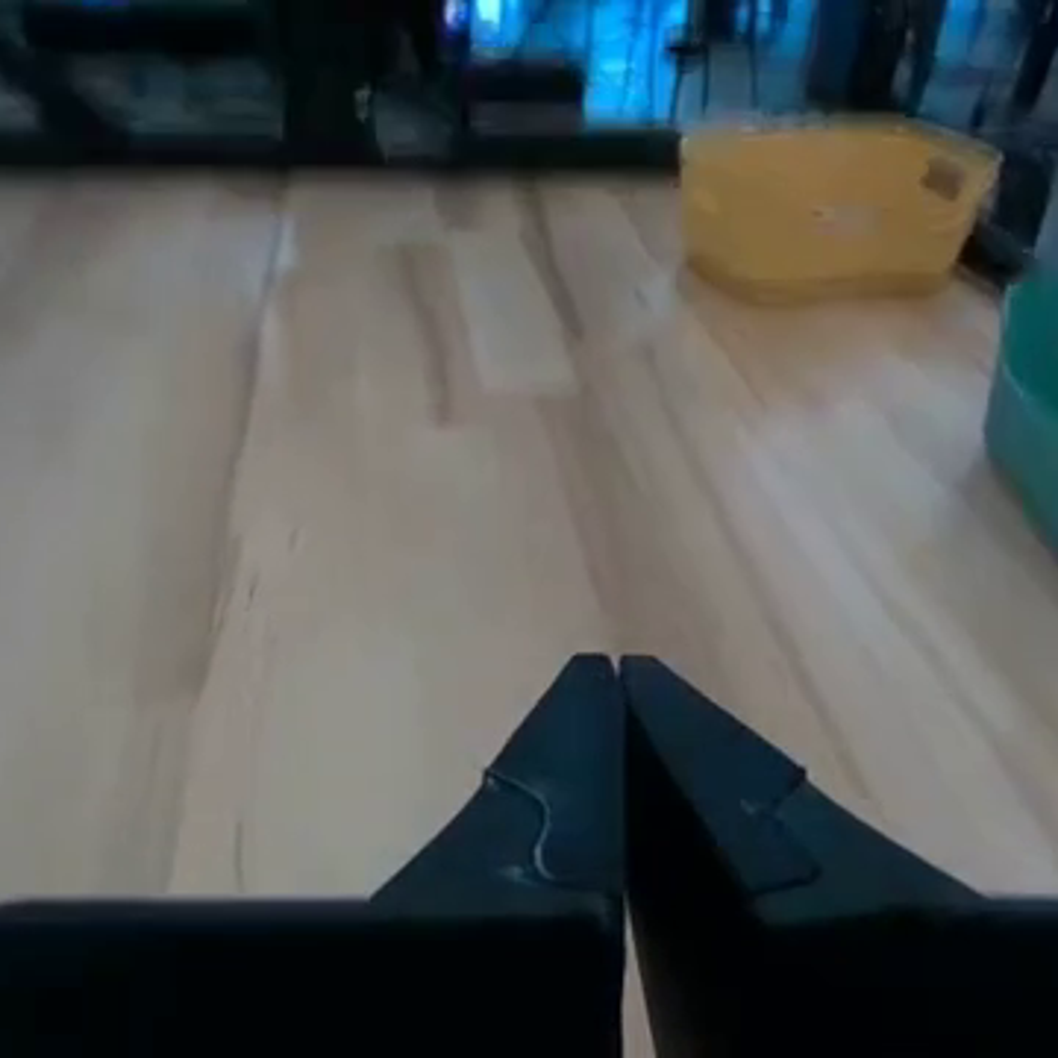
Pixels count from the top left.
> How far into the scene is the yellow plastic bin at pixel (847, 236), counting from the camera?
48.4 cm.
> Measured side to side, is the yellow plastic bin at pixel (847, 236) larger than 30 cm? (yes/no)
No.
